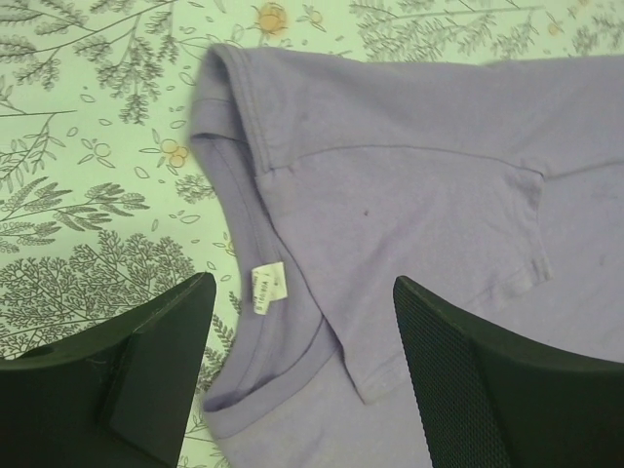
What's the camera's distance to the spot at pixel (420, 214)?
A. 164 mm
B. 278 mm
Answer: B
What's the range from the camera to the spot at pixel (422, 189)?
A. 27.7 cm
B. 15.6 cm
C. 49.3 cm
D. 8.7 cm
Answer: A
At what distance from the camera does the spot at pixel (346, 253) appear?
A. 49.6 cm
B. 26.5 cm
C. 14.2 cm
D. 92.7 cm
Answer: B
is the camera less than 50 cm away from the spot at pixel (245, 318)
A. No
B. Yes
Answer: B
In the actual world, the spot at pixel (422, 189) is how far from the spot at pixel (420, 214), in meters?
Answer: 0.018 m
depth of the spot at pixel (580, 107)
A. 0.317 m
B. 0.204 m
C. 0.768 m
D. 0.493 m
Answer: A
